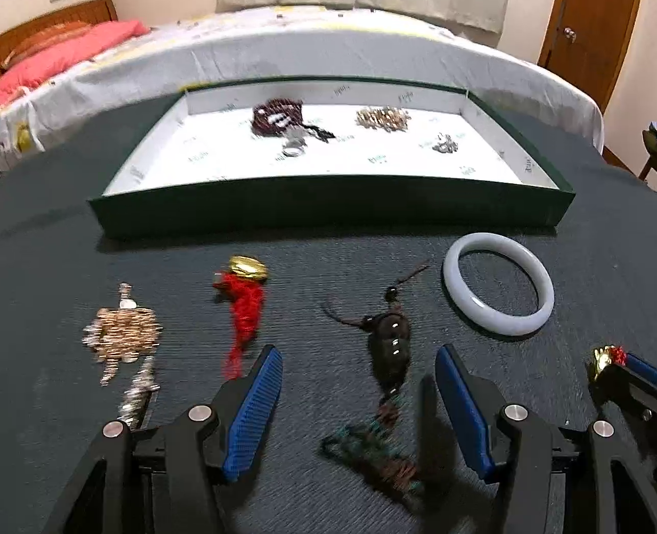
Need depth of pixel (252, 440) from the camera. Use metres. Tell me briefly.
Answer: Roughly 0.08 metres from the viewpoint.
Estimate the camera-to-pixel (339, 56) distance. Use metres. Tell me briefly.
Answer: Pixel (339, 56) sits about 0.43 metres away.
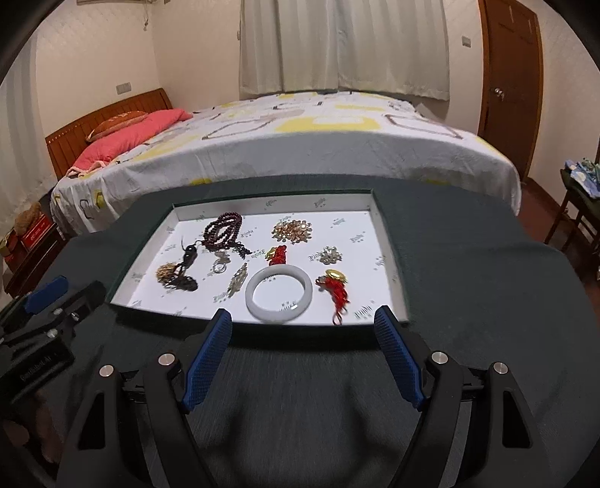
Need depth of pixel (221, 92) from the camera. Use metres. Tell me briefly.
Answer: Roughly 1.61 metres from the viewpoint.
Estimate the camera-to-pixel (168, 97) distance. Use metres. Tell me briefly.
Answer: Pixel (168, 97) sits about 1.64 metres away.
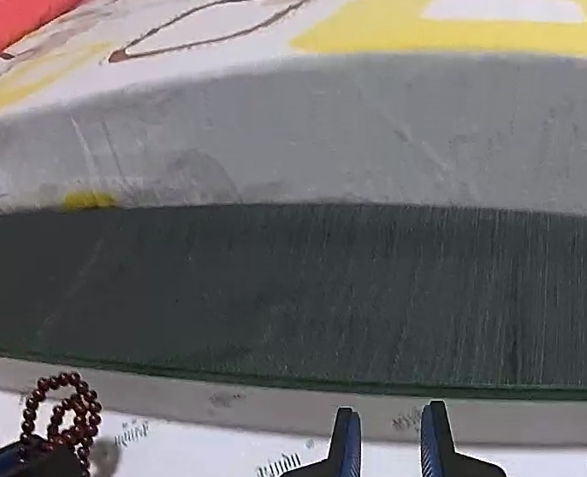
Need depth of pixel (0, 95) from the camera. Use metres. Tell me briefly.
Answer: Roughly 0.59 metres from the viewpoint.
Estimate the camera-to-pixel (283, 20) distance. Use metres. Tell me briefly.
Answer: Pixel (283, 20) sits about 0.46 metres away.
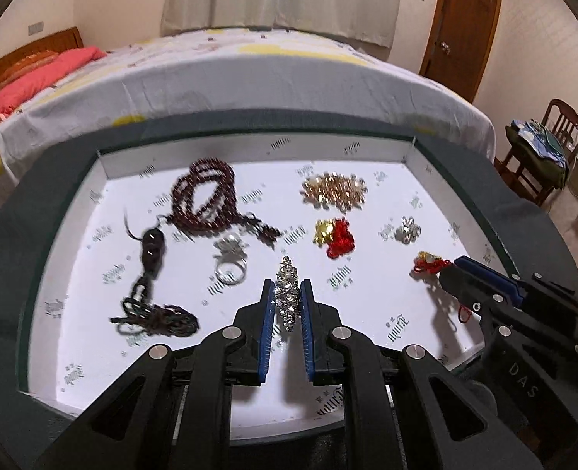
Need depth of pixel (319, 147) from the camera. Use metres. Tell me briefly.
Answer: Roughly 0.21 metres from the viewpoint.
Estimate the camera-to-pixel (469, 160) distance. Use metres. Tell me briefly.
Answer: Pixel (469, 160) sits about 0.33 metres away.
